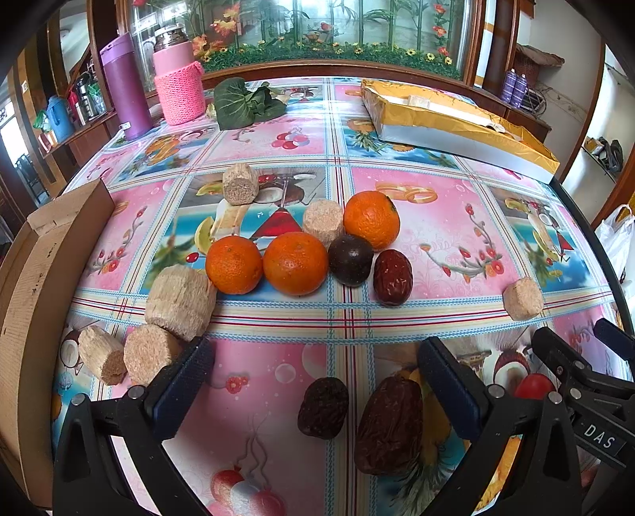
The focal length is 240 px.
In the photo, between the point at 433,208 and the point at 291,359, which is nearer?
the point at 291,359

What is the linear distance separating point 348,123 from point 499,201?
0.201 metres

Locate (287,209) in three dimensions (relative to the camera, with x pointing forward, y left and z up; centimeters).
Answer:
(17.0, 2.0, 4.1)

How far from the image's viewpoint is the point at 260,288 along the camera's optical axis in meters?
0.133

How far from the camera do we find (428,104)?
0.965 feet

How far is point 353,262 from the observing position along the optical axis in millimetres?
120

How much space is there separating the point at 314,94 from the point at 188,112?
0.219m

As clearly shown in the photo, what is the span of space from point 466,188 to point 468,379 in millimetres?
189

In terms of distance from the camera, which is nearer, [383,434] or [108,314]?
[383,434]

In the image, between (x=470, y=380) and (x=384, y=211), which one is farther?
(x=384, y=211)

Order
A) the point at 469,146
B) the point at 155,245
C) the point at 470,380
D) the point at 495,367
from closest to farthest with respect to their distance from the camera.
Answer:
the point at 470,380 < the point at 495,367 < the point at 155,245 < the point at 469,146

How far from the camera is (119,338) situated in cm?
11.0

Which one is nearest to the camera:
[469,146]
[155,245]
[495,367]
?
[495,367]

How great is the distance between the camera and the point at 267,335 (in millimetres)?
117

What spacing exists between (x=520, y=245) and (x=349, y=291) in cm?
16.0

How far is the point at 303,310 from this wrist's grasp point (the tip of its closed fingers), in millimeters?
15

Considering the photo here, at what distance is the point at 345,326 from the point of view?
0.120 meters

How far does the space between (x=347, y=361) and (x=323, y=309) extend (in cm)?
3.0

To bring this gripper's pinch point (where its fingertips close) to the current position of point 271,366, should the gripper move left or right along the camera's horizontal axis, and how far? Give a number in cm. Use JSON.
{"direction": "left", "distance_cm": 2.1}

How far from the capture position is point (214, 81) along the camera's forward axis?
85.8cm

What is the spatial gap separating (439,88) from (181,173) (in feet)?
4.247

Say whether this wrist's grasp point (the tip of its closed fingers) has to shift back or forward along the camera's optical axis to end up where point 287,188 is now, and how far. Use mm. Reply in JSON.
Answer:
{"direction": "forward", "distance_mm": 53}

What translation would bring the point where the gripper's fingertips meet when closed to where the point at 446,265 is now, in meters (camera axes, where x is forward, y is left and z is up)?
(0.011, -0.084, 0.036)

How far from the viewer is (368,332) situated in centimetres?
11.8

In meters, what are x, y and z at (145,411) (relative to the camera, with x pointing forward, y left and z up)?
(0.054, 0.056, -0.047)

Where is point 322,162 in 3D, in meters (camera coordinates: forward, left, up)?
(0.206, -0.006, 0.094)

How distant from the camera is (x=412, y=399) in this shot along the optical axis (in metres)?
0.080
